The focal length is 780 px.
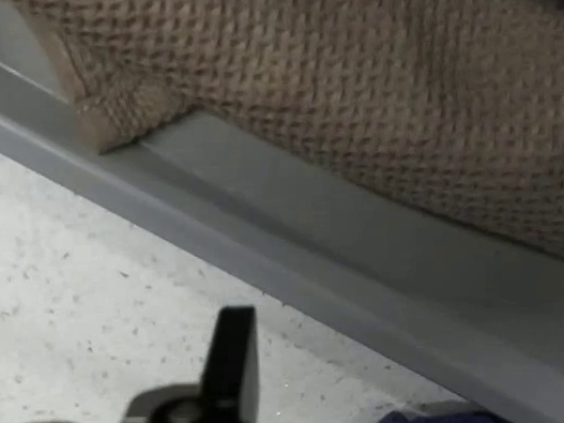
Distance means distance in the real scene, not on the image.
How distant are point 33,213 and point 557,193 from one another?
0.175m

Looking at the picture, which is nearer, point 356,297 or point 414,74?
point 414,74

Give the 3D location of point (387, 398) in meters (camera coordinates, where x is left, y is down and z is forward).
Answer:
(-0.041, 0.073, 0.299)

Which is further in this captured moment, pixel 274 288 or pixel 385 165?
pixel 274 288

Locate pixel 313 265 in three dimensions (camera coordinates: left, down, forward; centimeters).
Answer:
(-1.1, 1.8, 26.7)

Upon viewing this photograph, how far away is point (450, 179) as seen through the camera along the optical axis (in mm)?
215

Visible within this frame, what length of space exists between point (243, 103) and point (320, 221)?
6.7 centimetres

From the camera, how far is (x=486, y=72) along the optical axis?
0.213 meters

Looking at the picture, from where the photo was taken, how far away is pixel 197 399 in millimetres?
117

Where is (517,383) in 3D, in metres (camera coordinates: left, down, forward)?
(-0.085, 0.062, 0.276)

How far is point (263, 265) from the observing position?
26.2cm

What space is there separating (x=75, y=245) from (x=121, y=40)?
10.0 centimetres

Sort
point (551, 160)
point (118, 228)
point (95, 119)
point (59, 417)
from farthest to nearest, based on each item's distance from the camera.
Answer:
point (59, 417) > point (118, 228) > point (95, 119) > point (551, 160)

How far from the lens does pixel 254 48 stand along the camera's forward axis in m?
0.210

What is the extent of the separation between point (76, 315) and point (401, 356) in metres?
0.121

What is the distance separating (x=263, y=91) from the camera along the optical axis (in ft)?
0.695

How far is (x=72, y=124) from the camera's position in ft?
0.833

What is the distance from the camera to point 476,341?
280 millimetres

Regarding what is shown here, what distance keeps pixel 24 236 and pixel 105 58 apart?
0.247ft

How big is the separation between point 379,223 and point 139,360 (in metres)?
0.107

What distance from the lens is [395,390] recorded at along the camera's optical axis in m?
0.296

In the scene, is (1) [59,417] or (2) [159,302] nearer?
(2) [159,302]

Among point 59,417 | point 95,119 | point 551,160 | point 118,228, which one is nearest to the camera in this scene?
point 551,160
